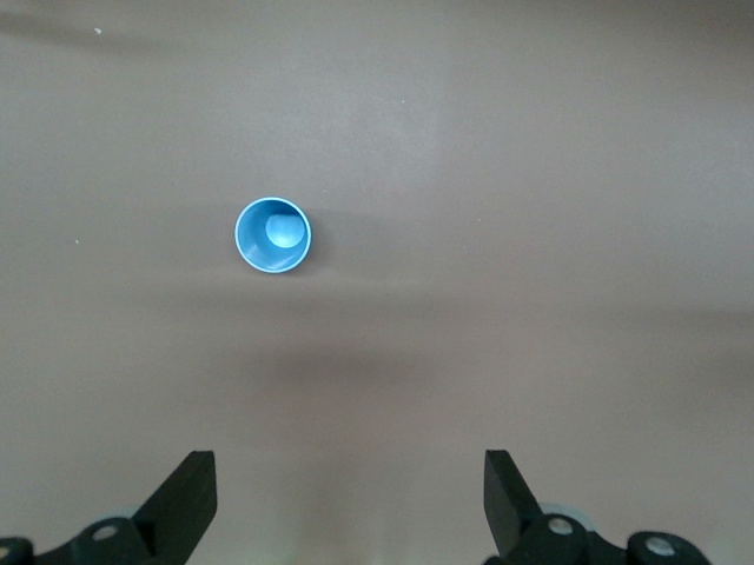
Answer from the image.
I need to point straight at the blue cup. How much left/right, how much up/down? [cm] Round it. 12 cm left / 10 cm up
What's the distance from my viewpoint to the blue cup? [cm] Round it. 57 cm
